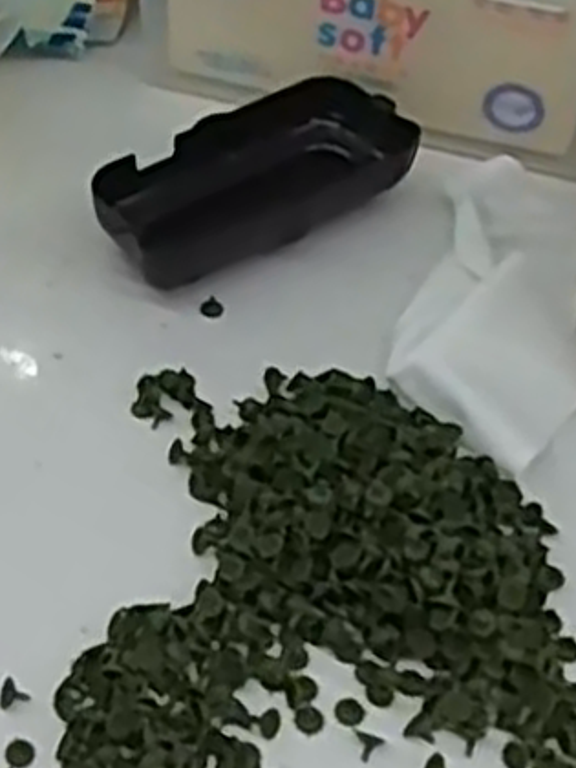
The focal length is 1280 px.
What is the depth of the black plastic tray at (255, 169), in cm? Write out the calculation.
Edge pixels: (111, 239), (398, 113)
True size: about 10.6 cm
Size in the image = sqrt((398 - 111)^2 + (239 - 113)^2) = 313 px
Distance = focal length * true size / size in the image = 1280 * 10.6 / 313 = 43.3 cm
